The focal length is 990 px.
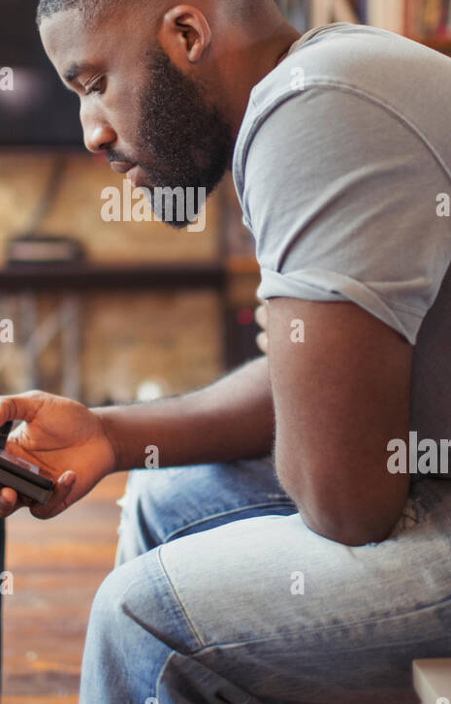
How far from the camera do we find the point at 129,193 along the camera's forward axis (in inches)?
157

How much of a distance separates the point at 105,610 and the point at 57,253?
291 cm

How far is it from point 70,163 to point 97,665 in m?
3.27

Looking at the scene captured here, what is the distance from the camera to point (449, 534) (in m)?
0.92

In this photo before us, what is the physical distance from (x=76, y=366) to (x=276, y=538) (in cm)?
318

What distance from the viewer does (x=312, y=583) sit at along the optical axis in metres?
0.89

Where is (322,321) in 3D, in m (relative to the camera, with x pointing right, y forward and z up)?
(0.08, 0.83, 0.03)

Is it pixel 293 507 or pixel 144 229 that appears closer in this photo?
pixel 293 507

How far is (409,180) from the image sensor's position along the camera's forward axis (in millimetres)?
838

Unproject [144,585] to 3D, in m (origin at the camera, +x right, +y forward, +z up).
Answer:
(-0.07, 0.91, -0.21)

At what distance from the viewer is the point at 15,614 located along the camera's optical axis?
7.49ft

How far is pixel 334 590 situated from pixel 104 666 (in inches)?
8.7

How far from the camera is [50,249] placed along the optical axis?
3728 mm

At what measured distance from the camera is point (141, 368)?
13.6ft

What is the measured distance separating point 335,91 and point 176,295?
3280 millimetres

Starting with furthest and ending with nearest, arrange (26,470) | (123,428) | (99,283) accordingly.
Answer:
(99,283) > (123,428) > (26,470)

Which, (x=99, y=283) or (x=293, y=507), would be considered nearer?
(x=293, y=507)

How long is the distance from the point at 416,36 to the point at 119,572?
330 cm

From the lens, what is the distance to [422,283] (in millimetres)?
823

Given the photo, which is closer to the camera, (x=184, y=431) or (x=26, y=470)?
(x=26, y=470)

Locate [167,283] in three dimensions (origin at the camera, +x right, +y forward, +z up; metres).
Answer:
(-0.22, 3.74, 0.26)

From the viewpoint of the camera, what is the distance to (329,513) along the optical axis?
894mm

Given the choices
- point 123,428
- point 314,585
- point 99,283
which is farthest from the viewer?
point 99,283
